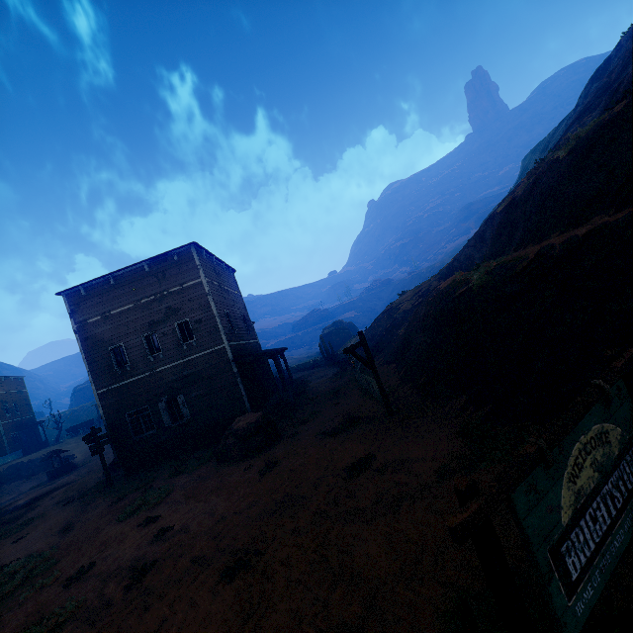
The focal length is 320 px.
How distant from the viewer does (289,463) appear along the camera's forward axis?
1049 centimetres

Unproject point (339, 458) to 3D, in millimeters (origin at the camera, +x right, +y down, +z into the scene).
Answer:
(664, 4057, 9047)

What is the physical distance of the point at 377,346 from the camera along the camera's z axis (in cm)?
2892

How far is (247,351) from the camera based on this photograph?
70.7ft

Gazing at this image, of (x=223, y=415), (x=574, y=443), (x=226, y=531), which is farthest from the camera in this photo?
(x=223, y=415)

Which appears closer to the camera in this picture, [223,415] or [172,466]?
[172,466]

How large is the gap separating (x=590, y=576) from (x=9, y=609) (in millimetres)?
12256

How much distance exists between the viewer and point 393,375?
1638cm

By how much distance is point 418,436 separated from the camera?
8383 millimetres

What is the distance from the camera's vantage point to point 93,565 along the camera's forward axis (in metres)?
8.43

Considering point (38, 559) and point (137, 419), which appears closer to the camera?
point (38, 559)

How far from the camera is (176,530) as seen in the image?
8570 millimetres

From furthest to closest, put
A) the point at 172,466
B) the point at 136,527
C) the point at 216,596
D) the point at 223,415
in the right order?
1. the point at 223,415
2. the point at 172,466
3. the point at 136,527
4. the point at 216,596

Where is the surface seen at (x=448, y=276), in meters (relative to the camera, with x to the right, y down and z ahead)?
(12.05, -3.66, 28.89)

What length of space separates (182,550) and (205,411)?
10705 mm

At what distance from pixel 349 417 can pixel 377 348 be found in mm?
17077

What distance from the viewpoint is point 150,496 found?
12.0m

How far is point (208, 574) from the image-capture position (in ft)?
20.3

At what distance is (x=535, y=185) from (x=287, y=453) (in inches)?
572

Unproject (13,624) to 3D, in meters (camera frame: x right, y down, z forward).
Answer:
(-6.78, 6.89, 7.08)

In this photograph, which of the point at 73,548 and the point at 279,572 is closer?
the point at 279,572

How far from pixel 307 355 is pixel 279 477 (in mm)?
60726

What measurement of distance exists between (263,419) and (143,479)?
723 cm
